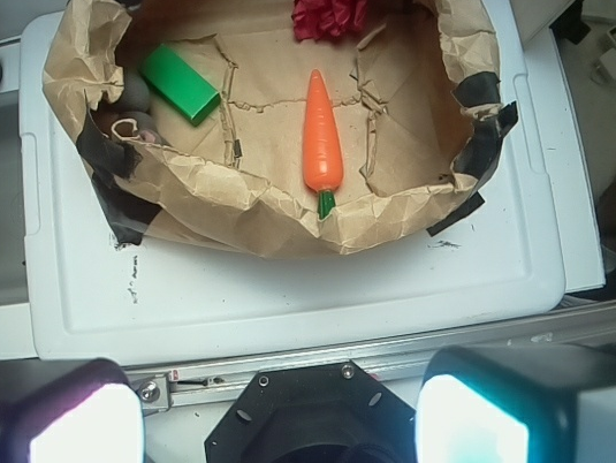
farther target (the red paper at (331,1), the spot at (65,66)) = The red paper at (331,1).
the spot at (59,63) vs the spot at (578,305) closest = The spot at (59,63).
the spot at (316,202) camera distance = 29cm.
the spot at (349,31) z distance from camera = 31cm.
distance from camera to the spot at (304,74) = 31cm.
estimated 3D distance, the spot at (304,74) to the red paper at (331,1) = 6cm.
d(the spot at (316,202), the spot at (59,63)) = 19cm.
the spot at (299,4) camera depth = 30cm.
